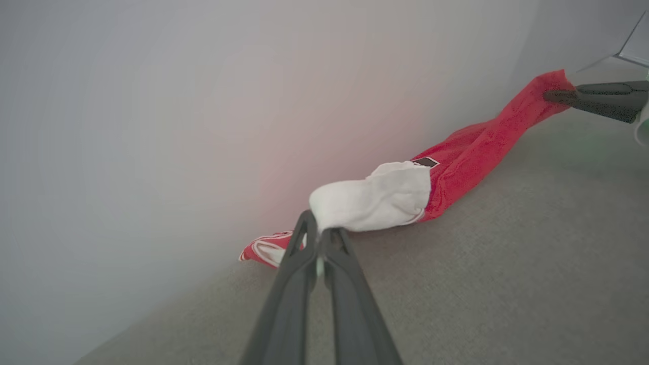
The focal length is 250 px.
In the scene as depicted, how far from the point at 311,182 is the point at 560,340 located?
308mm

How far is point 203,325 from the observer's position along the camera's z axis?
24.3 cm

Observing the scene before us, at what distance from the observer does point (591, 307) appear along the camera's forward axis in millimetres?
180

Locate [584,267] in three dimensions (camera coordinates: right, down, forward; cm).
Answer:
(22.4, 7.9, 20.0)

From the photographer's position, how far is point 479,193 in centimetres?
28.1

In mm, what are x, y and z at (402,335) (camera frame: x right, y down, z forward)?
(64, 128, 196)

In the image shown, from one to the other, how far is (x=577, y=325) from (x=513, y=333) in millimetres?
48

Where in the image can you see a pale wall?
(152, 126)

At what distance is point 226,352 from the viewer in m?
0.22

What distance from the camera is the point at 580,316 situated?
0.583ft

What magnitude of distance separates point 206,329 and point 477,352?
0.24 meters

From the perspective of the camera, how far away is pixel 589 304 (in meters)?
0.18

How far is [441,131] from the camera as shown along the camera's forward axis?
1.441 feet

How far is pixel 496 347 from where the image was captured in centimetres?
17.7
